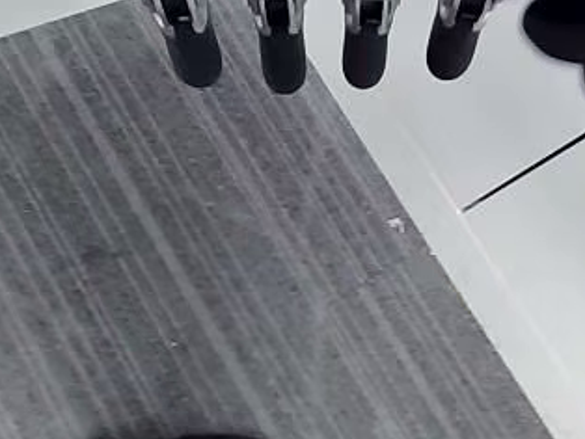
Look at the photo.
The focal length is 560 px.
### In this picture, how far from the camera is the point at [2, 298]?
61.2 centimeters

### So how far away from us is the point at [399, 250] in this picture?
70.6 centimeters

### Compute the depth of the point at [168, 382] in camera coordinates.
62.7 centimeters

### Guess how far the point at [244, 350] is from the lens.
64.0 centimeters

### At what distance from the camera does the point at [84, 192] appear?
65.1 centimeters

### Can you measure the point at [2, 298] to the point at [58, 320]?
5.8 centimeters

